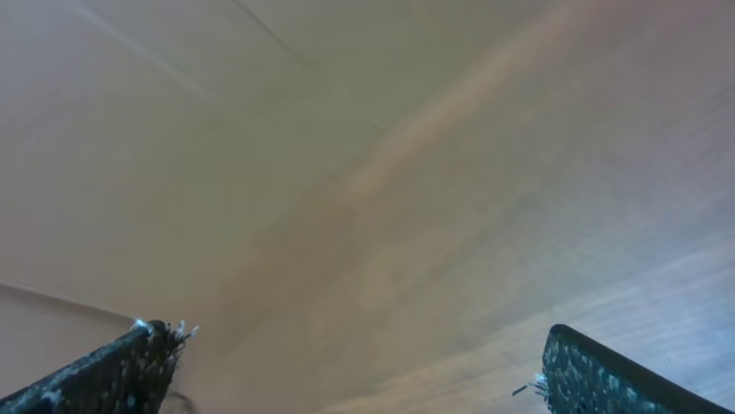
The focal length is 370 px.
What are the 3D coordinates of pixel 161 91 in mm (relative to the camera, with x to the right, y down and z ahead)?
(-294, -164, 536)

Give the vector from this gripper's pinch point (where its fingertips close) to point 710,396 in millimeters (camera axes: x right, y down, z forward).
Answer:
(237, 96, 158)

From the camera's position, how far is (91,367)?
6.7 cm

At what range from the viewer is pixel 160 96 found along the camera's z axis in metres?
0.540

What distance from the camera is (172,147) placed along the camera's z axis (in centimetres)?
60.2

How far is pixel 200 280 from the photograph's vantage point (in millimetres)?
859

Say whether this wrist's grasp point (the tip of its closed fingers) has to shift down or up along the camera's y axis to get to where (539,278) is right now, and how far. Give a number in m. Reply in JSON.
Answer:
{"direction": "down", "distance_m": 0.038}

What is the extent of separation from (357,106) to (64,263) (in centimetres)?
70.4

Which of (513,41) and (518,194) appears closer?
(518,194)

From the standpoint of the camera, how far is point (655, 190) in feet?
1.088

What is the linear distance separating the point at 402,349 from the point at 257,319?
1.166 feet

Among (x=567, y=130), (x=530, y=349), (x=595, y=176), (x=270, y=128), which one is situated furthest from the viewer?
(x=270, y=128)

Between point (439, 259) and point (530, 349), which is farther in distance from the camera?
point (439, 259)

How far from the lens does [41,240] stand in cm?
72.1

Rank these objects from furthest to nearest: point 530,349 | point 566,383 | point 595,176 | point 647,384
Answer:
point 595,176 > point 530,349 > point 566,383 > point 647,384

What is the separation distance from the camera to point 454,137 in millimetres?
546

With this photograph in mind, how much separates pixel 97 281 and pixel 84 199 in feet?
0.871

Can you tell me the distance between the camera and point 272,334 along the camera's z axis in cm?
64.3

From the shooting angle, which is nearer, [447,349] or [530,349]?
[530,349]

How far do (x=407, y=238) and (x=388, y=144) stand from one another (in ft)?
0.636

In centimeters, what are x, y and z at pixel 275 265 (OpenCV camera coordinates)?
(-17.8, 12.0, 74.4)

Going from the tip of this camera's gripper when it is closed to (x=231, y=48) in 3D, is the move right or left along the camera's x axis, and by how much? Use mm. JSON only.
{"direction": "left", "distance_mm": 181}

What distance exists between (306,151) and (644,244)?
482 millimetres

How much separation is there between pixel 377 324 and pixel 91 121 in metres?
0.517

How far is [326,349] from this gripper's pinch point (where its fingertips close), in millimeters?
474

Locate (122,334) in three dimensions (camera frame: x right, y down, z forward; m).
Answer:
(-0.636, 0.339, 0.971)

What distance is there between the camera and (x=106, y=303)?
35.08 inches
